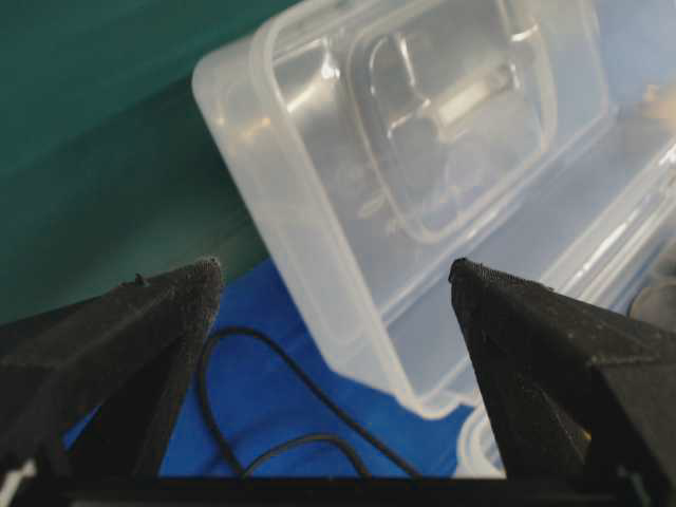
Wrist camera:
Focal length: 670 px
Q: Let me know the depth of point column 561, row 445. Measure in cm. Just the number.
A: 12.4
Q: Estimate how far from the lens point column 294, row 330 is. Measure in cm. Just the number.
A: 41.1
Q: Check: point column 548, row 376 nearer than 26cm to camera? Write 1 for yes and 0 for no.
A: 1
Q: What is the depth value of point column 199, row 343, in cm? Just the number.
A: 15.3
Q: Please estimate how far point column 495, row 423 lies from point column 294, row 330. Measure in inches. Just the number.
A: 11.2
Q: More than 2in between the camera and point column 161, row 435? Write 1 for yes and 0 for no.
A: 1
